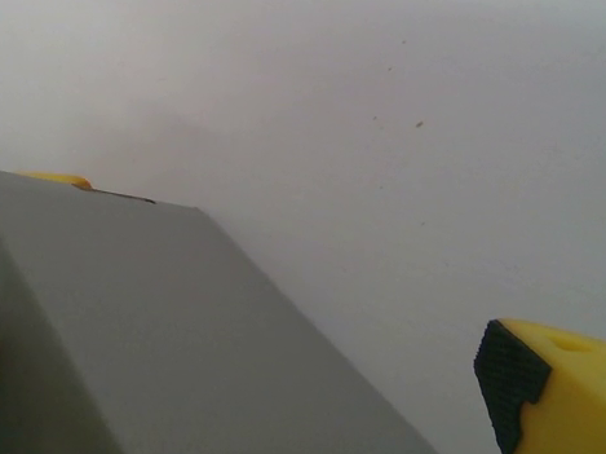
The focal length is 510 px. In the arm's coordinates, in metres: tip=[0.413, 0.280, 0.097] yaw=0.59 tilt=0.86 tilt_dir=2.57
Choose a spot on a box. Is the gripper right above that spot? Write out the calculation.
Box: at (153, 326)
Where the gripper would land: (340, 337)
Error right in the image ≈ -0.022 m
Error up in the image ≈ 0.004 m
Image right, in the arm's axes = (cos(yaw), sin(yaw)) = (cos(0.59), sin(0.59)) = (0.831, 0.556)
Image up, in the arm's axes = (-sin(yaw), cos(yaw)) = (-0.556, 0.831)
Move = error right * image right + error up * image up = -0.022 * (0.831, 0.556) + 0.004 * (-0.556, 0.831) = (-0.021, -0.009) m
New position = tip + move = (0.413, 0.280) + (-0.021, -0.009) = (0.392, 0.271) m
Length of the move = sqrt((-0.021)^2 + (-0.009)^2) = 0.023 m
Lined up (within 0.02 m)? 0.023 >= 0.02, so no
